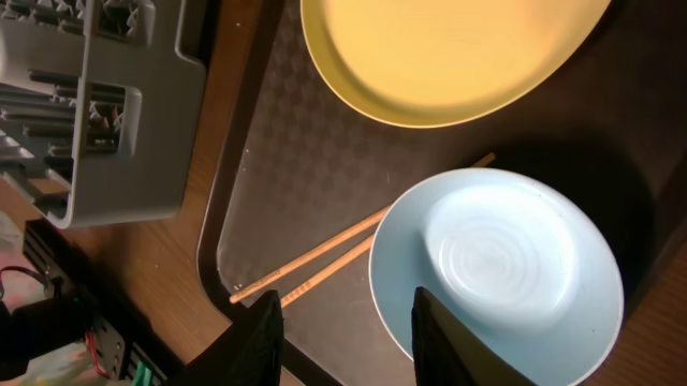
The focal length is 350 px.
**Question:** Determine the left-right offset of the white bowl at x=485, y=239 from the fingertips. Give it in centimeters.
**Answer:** Right by 8.9 centimeters

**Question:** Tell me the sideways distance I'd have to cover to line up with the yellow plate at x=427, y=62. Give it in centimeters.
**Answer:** Right by 5.5 centimeters

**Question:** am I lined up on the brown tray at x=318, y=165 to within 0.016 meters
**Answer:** No

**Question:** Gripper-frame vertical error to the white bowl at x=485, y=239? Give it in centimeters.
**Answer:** Down by 4.5 centimeters

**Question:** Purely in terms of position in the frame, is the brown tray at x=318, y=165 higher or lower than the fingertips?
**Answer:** Higher

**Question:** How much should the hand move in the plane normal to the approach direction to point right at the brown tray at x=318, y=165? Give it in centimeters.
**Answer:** Left by 1.9 centimeters, then down by 2.5 centimeters

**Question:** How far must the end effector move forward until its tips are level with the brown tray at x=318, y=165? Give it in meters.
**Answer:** ~0.187 meters

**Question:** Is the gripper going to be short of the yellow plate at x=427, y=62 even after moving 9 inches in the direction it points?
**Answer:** No

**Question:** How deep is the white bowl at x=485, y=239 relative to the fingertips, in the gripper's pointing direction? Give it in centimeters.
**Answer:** ~11.1 centimeters

